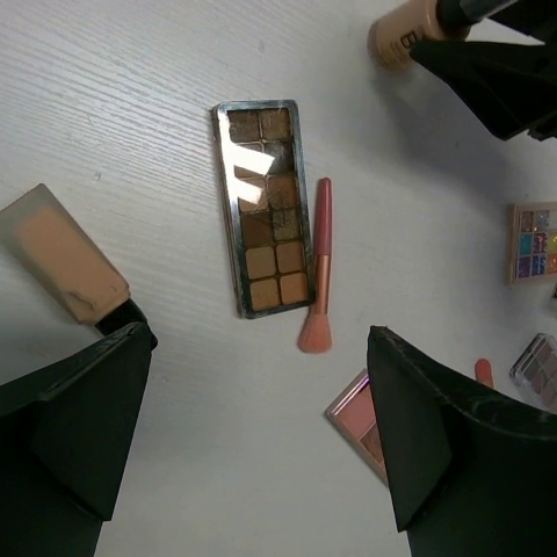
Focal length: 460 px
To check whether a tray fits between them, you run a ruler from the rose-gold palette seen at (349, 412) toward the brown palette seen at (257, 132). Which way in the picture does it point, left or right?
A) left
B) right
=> A
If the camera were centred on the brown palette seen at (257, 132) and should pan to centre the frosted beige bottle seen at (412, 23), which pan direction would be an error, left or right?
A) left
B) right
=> A
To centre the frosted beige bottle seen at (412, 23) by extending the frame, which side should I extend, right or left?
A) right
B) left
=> A
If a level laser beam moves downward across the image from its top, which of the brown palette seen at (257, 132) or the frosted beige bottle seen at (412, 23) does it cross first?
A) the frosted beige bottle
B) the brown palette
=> A
